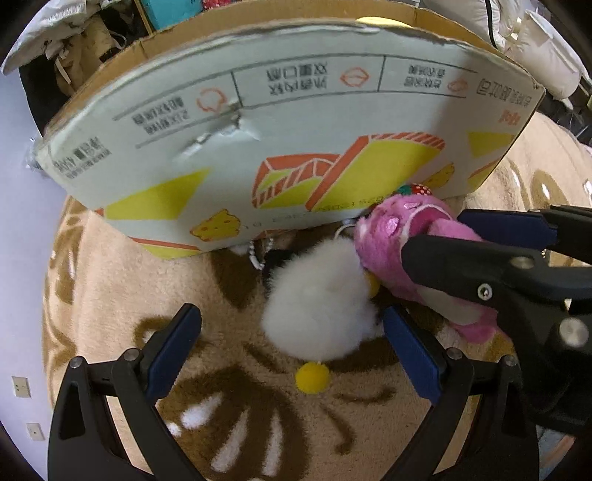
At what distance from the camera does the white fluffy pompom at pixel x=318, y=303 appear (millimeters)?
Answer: About 85 mm from the camera.
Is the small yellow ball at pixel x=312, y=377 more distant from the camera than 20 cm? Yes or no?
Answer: No.
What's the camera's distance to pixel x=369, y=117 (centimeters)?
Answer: The camera is 6.4 cm from pixel x=369, y=117.
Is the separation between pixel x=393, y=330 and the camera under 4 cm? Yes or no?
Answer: No.
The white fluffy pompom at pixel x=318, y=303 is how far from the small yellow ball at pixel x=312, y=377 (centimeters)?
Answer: Close to 3.6 cm.
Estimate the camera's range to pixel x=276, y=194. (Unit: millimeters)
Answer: 97 mm from the camera.
